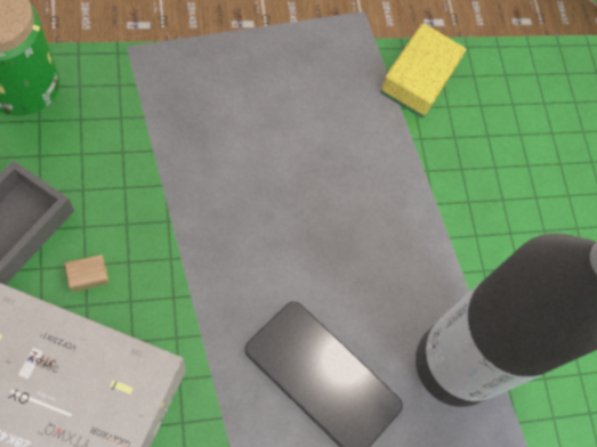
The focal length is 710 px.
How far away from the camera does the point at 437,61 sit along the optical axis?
78.6 cm

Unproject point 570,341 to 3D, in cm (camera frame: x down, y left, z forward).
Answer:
(7.7, -17.7, 45.0)

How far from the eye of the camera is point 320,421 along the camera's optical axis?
2.112 ft

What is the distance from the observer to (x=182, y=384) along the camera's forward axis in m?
0.65

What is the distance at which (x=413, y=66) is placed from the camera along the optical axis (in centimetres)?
77.9

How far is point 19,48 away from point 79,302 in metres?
0.23

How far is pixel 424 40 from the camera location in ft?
2.60

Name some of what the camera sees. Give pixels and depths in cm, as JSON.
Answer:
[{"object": "box", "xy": [26, 412], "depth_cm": 57.4}, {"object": "sponge", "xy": [421, 71], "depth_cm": 77.8}, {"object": "block", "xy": [87, 273], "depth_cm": 66.8}, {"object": "bottle", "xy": [531, 315], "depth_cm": 45.5}]

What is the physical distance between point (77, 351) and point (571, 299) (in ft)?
1.29

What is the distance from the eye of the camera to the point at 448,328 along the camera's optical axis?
590 millimetres

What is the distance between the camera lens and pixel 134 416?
58.1 centimetres

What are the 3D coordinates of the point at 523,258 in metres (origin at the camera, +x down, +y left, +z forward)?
(0.023, -0.152, 0.471)

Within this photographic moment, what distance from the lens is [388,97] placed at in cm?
79.7

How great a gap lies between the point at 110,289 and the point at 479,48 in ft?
1.65
